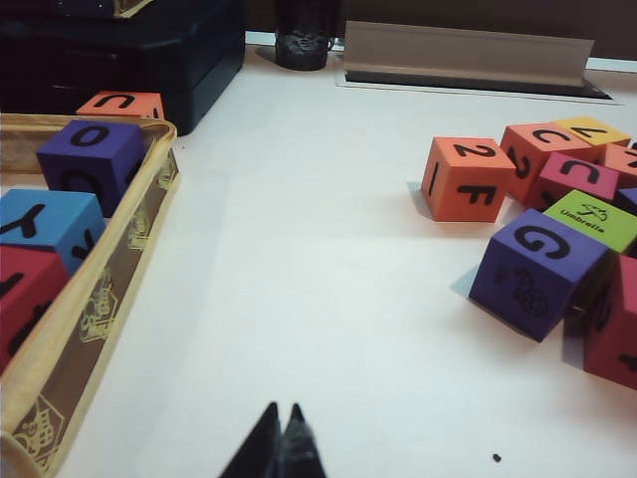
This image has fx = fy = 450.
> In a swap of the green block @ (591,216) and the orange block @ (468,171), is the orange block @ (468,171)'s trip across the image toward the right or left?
Right
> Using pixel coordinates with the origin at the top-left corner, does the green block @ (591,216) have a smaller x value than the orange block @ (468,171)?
No
